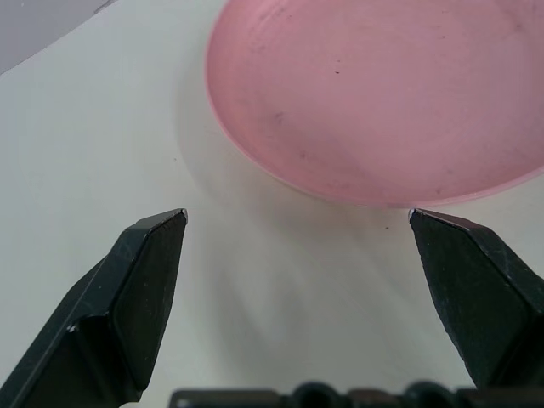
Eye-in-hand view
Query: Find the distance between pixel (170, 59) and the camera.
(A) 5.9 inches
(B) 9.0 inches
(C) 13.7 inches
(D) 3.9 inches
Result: B
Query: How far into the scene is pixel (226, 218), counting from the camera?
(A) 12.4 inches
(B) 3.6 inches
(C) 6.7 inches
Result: C
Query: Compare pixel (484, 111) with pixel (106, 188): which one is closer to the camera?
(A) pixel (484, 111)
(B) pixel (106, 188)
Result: A
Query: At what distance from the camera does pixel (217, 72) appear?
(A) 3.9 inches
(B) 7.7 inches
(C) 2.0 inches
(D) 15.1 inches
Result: B
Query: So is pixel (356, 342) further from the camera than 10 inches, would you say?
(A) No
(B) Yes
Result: A
